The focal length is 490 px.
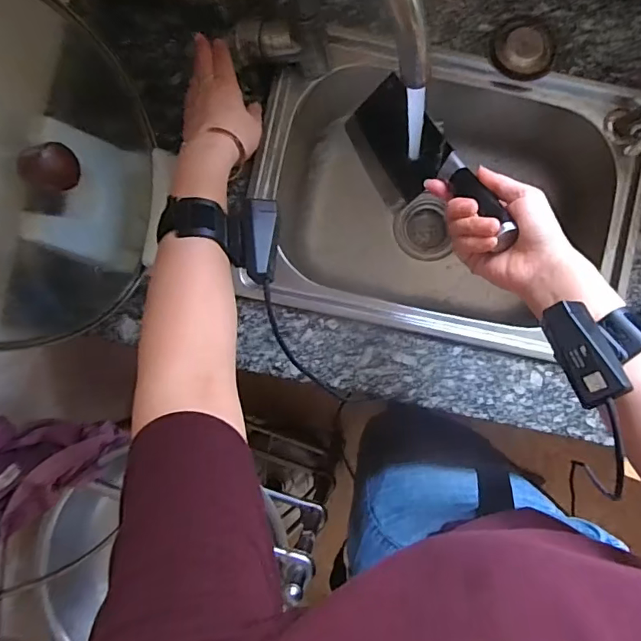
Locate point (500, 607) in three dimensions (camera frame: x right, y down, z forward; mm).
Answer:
(88, 137, 228)

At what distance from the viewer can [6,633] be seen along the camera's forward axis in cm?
62.7

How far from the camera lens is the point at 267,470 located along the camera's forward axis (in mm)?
1180

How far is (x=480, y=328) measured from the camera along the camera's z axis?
60.0cm

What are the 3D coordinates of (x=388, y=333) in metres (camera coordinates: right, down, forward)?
(0.090, 0.016, 0.600)

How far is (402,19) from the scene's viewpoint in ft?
1.051

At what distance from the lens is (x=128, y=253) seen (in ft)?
2.039

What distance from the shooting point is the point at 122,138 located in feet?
2.018

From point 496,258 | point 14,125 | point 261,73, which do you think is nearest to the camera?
point 496,258

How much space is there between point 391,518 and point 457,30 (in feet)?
1.971

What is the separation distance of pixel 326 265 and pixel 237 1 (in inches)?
14.07

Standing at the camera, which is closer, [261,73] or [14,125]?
[14,125]

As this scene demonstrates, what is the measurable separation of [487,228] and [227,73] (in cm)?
31.4

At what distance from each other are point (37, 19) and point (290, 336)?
1.552 feet

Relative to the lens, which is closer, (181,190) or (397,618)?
(397,618)

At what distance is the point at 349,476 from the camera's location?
90.8 centimetres

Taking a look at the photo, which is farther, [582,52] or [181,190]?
[582,52]

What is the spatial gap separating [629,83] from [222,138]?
50.5 centimetres

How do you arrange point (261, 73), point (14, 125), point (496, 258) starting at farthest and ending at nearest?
point (261, 73) > point (14, 125) > point (496, 258)

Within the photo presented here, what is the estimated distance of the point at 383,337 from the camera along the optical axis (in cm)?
59.9

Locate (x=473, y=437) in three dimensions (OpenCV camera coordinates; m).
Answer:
(0.287, 0.215, 0.880)

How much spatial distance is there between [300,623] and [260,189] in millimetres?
495

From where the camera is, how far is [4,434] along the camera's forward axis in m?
0.619
